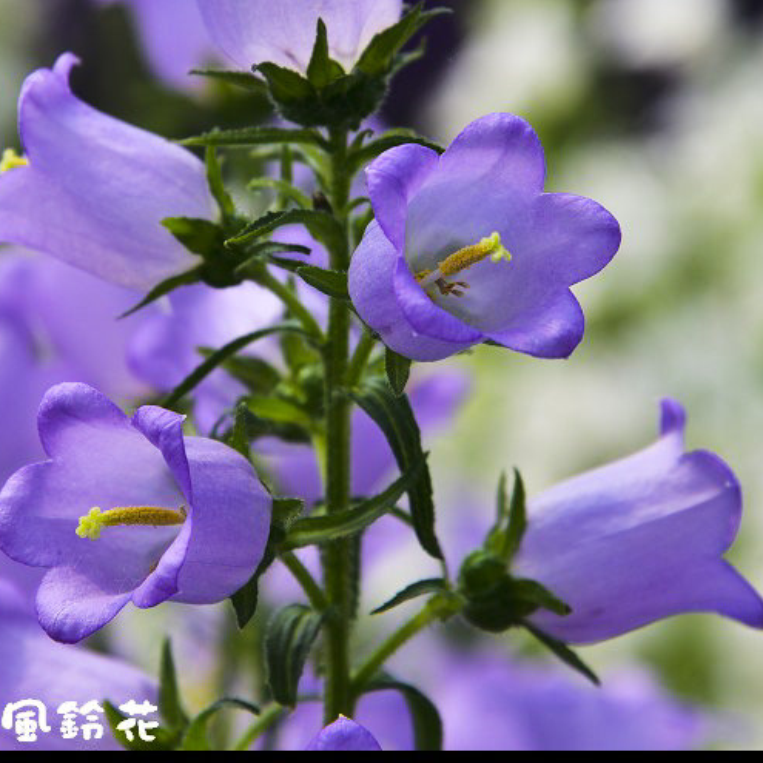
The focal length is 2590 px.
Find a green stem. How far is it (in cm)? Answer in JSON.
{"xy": [338, 447], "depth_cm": 43.4}
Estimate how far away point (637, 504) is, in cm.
46.6
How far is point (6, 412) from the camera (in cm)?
59.9
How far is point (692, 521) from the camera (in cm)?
46.0
